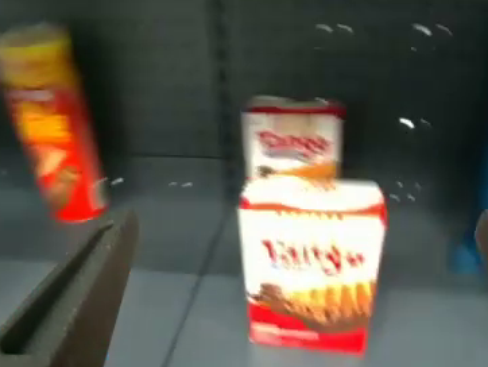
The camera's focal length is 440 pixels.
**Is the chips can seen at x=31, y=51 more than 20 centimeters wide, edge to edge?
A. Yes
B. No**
B.

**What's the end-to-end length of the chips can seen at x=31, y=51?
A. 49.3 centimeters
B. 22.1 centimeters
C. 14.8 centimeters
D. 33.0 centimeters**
B.

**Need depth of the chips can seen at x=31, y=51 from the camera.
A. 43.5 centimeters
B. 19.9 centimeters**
A.

